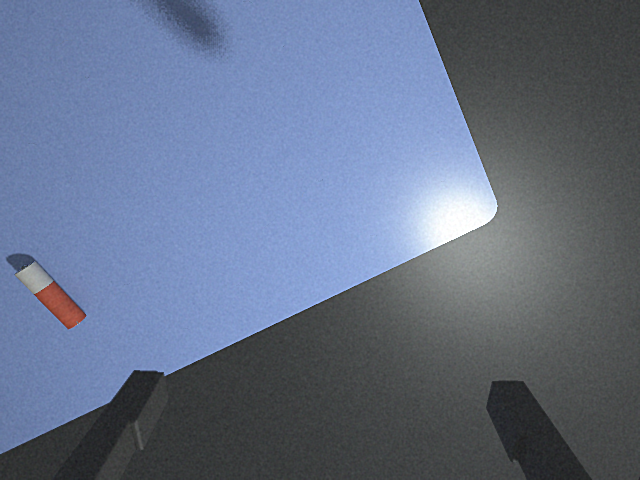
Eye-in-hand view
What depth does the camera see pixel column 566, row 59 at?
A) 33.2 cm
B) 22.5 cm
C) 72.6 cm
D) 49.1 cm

B

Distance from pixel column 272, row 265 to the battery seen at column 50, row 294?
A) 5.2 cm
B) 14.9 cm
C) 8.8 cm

B

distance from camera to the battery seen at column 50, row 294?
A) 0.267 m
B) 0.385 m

A

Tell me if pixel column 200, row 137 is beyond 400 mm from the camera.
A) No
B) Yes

A

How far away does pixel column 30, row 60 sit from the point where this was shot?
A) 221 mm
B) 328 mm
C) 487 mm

A

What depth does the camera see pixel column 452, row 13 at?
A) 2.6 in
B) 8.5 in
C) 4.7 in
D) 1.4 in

B

